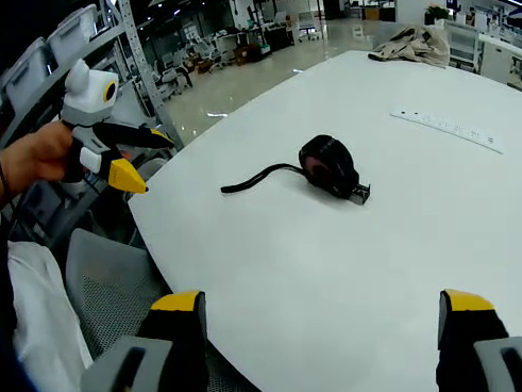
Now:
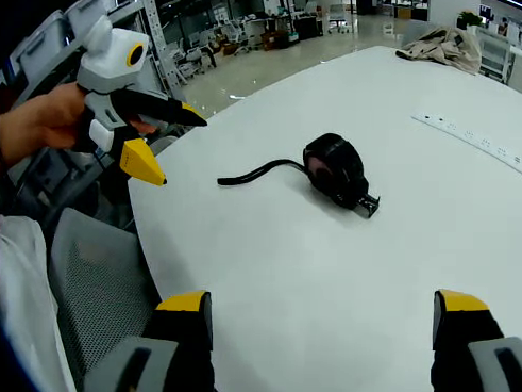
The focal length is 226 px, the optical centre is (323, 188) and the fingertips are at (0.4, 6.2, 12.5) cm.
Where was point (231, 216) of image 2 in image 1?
[237, 220]
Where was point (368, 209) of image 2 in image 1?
[361, 197]
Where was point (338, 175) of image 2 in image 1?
[333, 169]
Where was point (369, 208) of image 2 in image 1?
[362, 195]
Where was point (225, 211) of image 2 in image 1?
[232, 216]
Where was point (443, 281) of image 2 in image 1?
[439, 261]
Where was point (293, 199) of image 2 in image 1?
[293, 197]
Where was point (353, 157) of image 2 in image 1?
[344, 152]
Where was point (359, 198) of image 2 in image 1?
[353, 188]
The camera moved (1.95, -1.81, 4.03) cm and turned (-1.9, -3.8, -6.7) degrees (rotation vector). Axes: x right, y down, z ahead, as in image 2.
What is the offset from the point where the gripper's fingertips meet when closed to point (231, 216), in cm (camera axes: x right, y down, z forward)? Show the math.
Match in image 1: (237, 220)
Lens distortion: too large to triangulate
Depth ≈ 31.9 cm
Right of the camera ≈ -14.0 cm
Down from the camera ≈ 4.3 cm
Offset = (right, down, depth) - fingertips = (-14.0, 4.3, 31.9) - (0.4, 6.2, 12.5) = (-14.4, -1.9, 19.4) cm
Between the fingers? no
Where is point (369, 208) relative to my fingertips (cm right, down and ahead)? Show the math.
Match in image 1: (362, 195)
Lens distortion: small
Without the rotation = (362, 195) rotated by (1.9, 3.8, 6.7) degrees = (377, 193)
Parallax in y = 193 - 208 = -15 px
Pixels from centre = 193 - 188 = 5 px
Depth = (focal length × move down - pixels from centre × move ahead) / parallax = (226 × (-1.81) - 5 × 4.03) / (-15) = (-409.06 - 20.15) / (-15) = -429.21 / (-15) = 28.6 cm
Right of the camera = (x - centre x) × depth / focal length = (369 - 323) × 28.6 / 226 = 5.8 cm
Down from the camera = (y - centre y) × depth / focal length = (208 - 188) × 28.6 / 226 = 2.5 cm
Offset = (right, down, depth) - fingertips = (5.8, 2.5, 28.6) - (0.4, 6.2, 12.5) = (5.4, -3.7, 16.1) cm
Between the fingers? no
